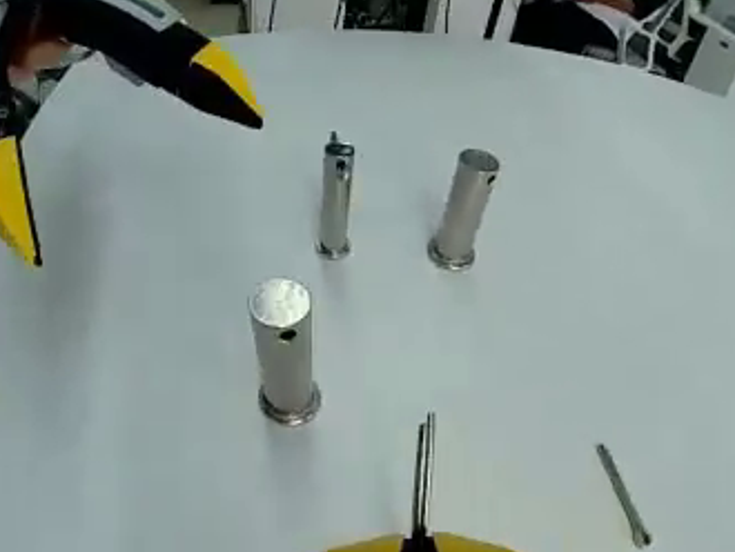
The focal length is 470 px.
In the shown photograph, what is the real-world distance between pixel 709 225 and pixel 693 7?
3.796 metres

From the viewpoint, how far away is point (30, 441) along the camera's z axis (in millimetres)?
158

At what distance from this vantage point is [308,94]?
37.9cm

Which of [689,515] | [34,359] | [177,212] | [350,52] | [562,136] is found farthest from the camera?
[350,52]

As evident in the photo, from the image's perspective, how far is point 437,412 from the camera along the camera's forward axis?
0.193 meters

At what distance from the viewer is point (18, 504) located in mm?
139

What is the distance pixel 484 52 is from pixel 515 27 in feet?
6.024

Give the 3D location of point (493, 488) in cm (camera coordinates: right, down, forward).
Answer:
(5.0, 8.4, 17.1)

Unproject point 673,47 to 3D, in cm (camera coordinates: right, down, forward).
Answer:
(221.9, -178.7, 268.3)

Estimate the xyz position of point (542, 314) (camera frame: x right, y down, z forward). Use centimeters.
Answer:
(9.2, 1.9, 23.7)

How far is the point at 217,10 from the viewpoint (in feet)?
9.446

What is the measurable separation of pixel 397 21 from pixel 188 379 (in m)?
2.574

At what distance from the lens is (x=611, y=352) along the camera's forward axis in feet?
0.739

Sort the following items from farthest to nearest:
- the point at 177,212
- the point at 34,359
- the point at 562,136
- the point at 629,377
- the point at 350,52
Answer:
1. the point at 350,52
2. the point at 562,136
3. the point at 177,212
4. the point at 629,377
5. the point at 34,359

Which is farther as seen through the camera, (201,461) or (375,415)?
(375,415)

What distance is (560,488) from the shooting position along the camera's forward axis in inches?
6.76

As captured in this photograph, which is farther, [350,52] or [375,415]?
[350,52]

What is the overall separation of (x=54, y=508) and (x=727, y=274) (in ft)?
1.458

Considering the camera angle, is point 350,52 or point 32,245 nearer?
point 32,245

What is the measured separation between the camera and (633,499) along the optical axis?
169 millimetres

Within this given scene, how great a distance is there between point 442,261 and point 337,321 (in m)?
0.068

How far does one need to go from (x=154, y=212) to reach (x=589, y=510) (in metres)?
0.277

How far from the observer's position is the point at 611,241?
291 millimetres
